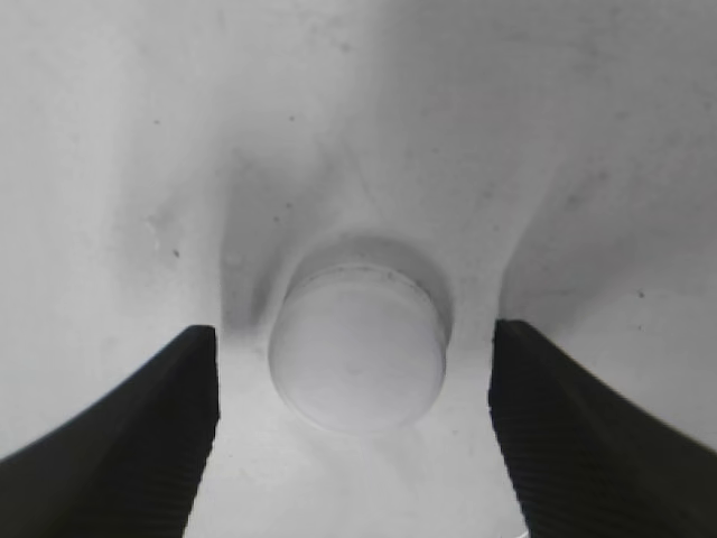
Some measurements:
Prompt: Give me the range from the camera to the spot at pixel (x=10, y=274). (in cm) Tell me briefly.
Response: Depth: 12.9 cm.

Prompt: Find the cap. Give the pixel, then the depth in cm.
Response: (x=356, y=353), 11.6 cm

Prompt: Could you estimate how far the spot at pixel (x=574, y=117) is from the camera? (in cm) Tell me briefly.
Response: Close to 10.1 cm.

